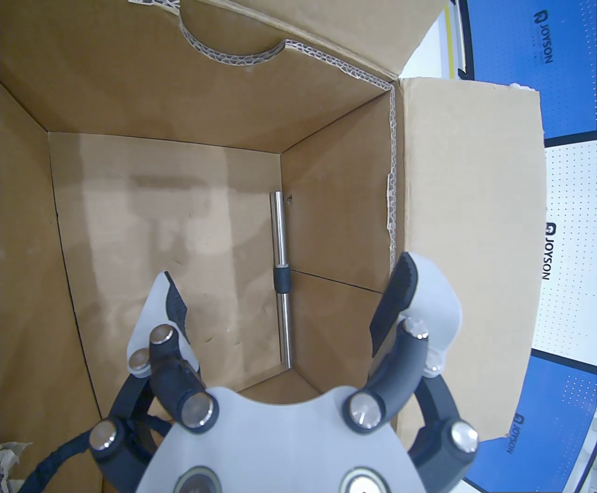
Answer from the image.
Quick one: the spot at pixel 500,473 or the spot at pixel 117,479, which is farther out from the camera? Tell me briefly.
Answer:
The spot at pixel 500,473 is more distant.
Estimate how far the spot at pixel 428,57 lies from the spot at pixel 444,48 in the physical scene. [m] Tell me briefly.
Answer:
Straight line: 0.30 metres.
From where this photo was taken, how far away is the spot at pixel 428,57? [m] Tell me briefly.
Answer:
I'd say 1.46 metres.
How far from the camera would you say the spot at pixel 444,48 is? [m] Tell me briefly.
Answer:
It's about 1.56 metres away.
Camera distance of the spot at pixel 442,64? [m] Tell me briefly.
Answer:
It's about 1.56 metres away.
